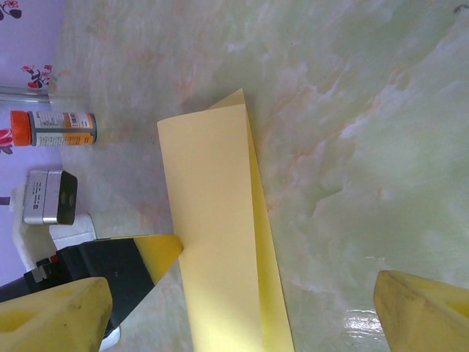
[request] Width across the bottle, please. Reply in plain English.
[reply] Edge to edge, the bottle spans 2.0 inches.
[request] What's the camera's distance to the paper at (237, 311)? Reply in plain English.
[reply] Along the camera's viewing axis, the paper at (237, 311) is 8.5 inches out.
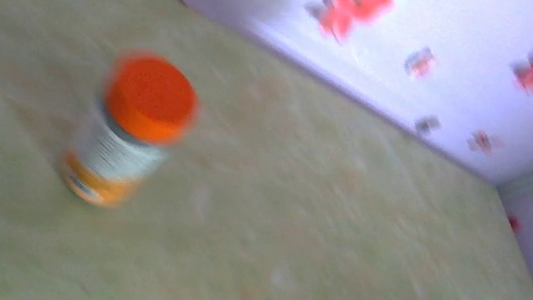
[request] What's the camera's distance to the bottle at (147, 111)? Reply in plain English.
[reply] Along the camera's viewing axis, the bottle at (147, 111) is 8.7 inches out.
